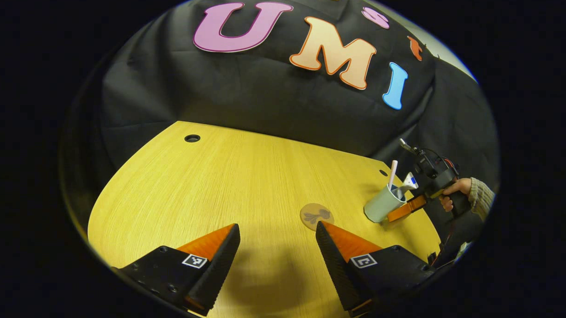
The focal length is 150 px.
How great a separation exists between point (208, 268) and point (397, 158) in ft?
3.136

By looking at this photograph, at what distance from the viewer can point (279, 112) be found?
515mm

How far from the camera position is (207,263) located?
6.2 centimetres

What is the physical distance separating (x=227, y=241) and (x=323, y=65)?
0.576 meters

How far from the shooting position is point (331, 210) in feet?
1.118

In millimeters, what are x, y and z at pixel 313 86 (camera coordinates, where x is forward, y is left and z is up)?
(459, -106, 289)

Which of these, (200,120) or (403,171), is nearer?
(200,120)

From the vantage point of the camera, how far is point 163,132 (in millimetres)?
413

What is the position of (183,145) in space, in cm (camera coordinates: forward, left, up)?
(38.7, 30.7, 5.2)

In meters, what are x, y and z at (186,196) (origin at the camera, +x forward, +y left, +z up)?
(0.251, 0.198, -0.084)

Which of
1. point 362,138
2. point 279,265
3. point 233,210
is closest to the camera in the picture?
point 279,265

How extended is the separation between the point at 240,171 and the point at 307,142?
0.349 meters

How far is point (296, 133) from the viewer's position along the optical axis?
0.580m

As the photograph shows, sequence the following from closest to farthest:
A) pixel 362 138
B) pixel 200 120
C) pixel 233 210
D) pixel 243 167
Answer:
pixel 233 210 → pixel 243 167 → pixel 200 120 → pixel 362 138

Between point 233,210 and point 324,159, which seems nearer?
point 233,210

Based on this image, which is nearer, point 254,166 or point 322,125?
point 254,166

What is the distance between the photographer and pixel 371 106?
518 mm

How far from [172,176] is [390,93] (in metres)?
0.855

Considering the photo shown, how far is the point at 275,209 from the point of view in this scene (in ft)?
0.980

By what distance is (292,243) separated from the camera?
0.235m

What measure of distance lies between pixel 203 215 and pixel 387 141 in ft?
2.696

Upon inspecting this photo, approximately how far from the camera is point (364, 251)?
7.8 cm

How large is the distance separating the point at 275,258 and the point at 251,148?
0.374 metres
